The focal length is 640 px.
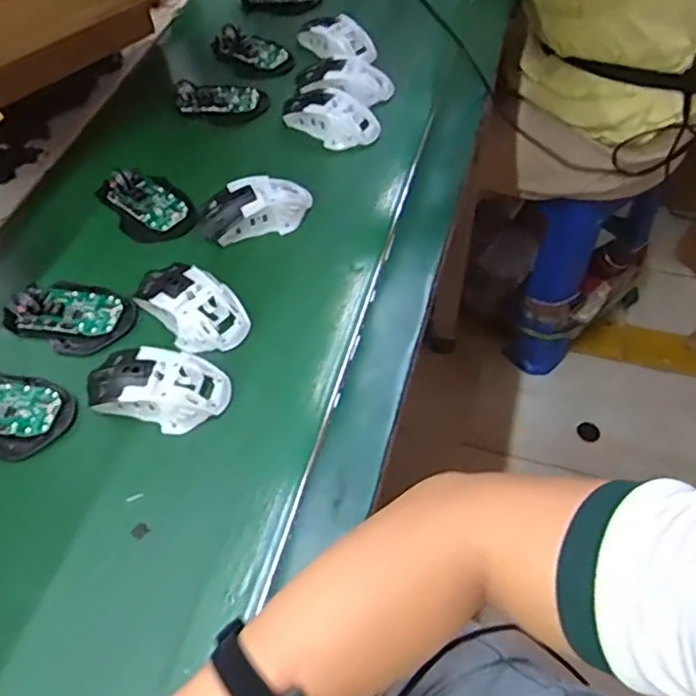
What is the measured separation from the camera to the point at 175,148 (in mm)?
722

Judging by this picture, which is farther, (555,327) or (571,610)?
(555,327)

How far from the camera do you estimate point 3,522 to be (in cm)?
47.8

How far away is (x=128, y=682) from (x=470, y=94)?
0.65m

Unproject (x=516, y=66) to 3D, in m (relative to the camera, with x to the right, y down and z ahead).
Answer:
(0.265, -0.442, 1.002)

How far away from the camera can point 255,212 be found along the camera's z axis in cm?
61.7

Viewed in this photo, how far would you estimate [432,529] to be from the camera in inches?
14.27

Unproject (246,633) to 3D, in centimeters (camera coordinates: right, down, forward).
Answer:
(-5.8, 16.2, 36.3)

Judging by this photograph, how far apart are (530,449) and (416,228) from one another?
752 millimetres

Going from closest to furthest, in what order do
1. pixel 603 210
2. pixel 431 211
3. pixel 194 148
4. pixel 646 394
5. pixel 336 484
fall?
pixel 336 484
pixel 431 211
pixel 194 148
pixel 603 210
pixel 646 394

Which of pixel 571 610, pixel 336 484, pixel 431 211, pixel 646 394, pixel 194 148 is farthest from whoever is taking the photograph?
pixel 646 394

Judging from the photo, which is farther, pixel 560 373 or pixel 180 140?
pixel 560 373

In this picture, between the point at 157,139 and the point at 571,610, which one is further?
the point at 157,139

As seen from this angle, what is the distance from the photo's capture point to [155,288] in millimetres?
559

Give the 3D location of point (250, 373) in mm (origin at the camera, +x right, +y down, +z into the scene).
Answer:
(-83, 21, 542)

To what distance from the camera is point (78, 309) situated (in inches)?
22.77

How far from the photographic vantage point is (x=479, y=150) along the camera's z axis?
1.06 metres

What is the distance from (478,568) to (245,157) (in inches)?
20.69

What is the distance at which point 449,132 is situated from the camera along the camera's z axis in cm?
68.5

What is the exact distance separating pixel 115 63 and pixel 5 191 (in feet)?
0.80

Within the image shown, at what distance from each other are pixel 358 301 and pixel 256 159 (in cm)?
23.5

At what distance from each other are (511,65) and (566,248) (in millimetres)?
389

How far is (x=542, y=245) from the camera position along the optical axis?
126.8cm
